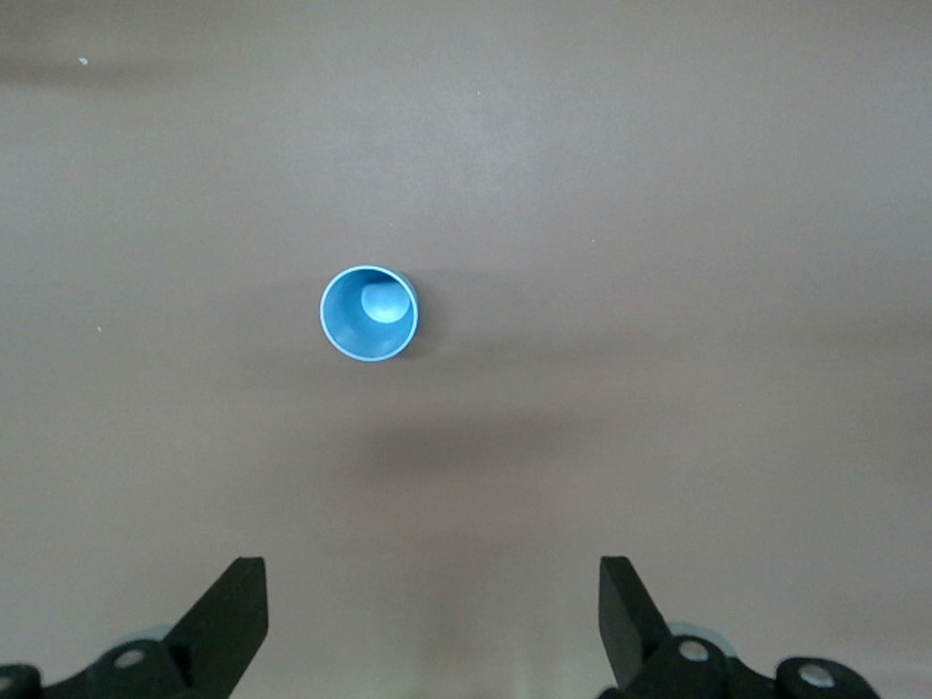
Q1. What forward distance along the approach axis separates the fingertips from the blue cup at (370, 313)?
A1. Roughly 0.397 m

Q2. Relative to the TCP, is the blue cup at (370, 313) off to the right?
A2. No

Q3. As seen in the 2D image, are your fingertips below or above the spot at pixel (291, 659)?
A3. Above

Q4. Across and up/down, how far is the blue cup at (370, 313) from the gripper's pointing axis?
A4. 0.088 m to the left; 0.069 m up

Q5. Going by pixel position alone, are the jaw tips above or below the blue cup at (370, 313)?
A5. Below

